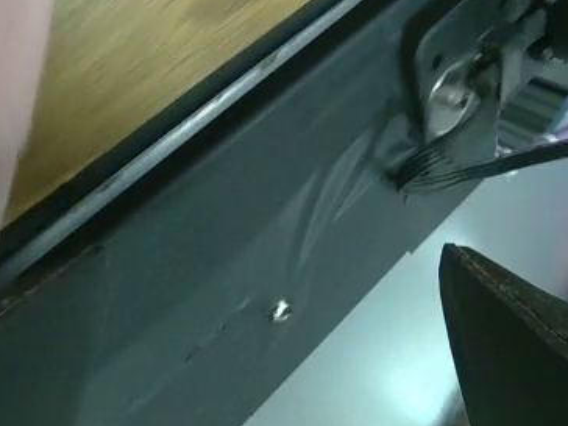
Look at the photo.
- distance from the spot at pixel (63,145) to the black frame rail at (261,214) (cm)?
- I'd say 7 cm.
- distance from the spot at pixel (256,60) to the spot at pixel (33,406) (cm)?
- I'd say 10 cm.
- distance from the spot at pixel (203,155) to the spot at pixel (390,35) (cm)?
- I'd say 8 cm.
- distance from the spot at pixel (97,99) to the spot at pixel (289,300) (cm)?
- I'd say 12 cm.
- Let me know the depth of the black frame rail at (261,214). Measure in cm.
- I'd say 20 cm.
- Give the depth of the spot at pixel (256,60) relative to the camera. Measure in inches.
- Roughly 7 in from the viewpoint.
